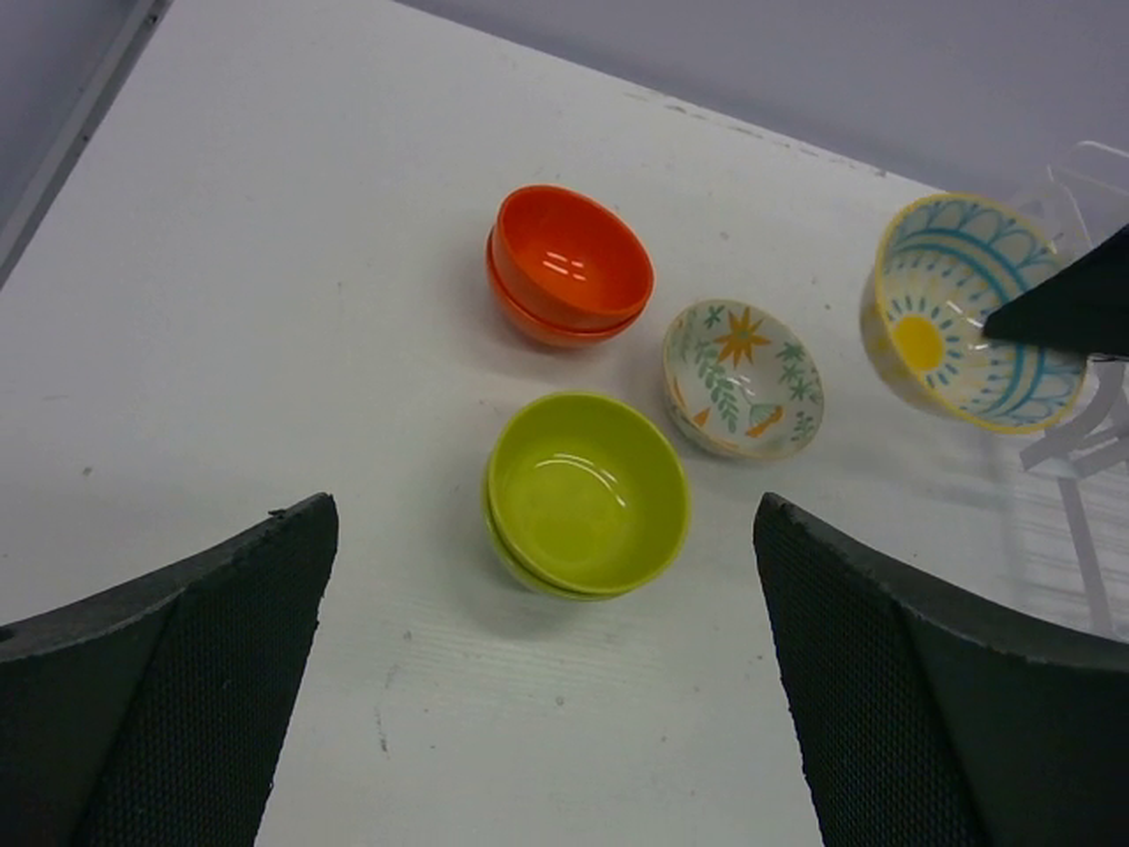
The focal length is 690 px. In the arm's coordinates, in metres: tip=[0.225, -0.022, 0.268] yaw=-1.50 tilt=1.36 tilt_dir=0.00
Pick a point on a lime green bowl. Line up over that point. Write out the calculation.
Lime green bowl: at (586, 480)
Where the gripper would land: (415, 703)
Error right in the picture ~ 0.085 m
Error up in the picture ~ 0.124 m
Picture right, in the arm's axes = (cos(yaw), sin(yaw)) = (cos(-1.50), sin(-1.50)) = (0.071, -0.997)
Picture up, in the arm's axes = (-sin(yaw), cos(yaw)) = (0.997, 0.071)
Move = error right * picture right + error up * picture up = 0.085 * (0.071, -0.997) + 0.124 * (0.997, 0.071) = (0.130, -0.076) m
Target = tip + move = (0.225, -0.022) + (0.130, -0.076) = (0.355, -0.098) m
Length of the move = sqrt(0.130**2 + (-0.076)**2) = 0.151 m
Lined up before the move (within 0.02 m)? 0.151 >= 0.02, so no
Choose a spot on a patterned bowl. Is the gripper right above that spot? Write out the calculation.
Patterned bowl: at (743, 387)
Where the gripper would land: (415, 703)
Error right in the picture ~ 0.213 m
Error up in the picture ~ 0.224 m
Picture right, in the arm's axes = (cos(yaw), sin(yaw)) = (cos(-1.50), sin(-1.50)) = (0.071, -0.997)
Picture up, in the arm's axes = (-sin(yaw), cos(yaw)) = (0.997, 0.071)
Move = error right * picture right + error up * picture up = 0.213 * (0.071, -0.997) + 0.224 * (0.997, 0.071) = (0.238, -0.196) m
Target = tip + move = (0.225, -0.022) + (0.238, -0.196) = (0.463, -0.218) m
Length of the move = sqrt(0.238**2 + (-0.196)**2) = 0.308 m
Lined up (within 0.02 m)? 0.308 >= 0.02, so no
